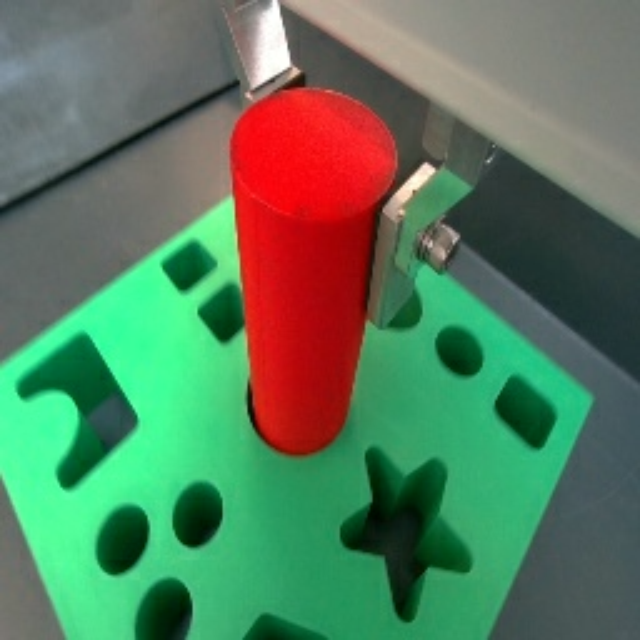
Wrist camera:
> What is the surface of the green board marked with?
Cut-out holes of various shapes
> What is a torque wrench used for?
It tightens a bolt or nut to a specific torque.
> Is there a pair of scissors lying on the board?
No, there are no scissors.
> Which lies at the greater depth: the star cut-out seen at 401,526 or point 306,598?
the star cut-out seen at 401,526
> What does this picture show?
A metal gripper holds a red cylinder at a round hole in a green board with variously shaped cut-outs.
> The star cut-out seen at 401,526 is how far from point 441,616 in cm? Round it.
approximately 6 centimeters
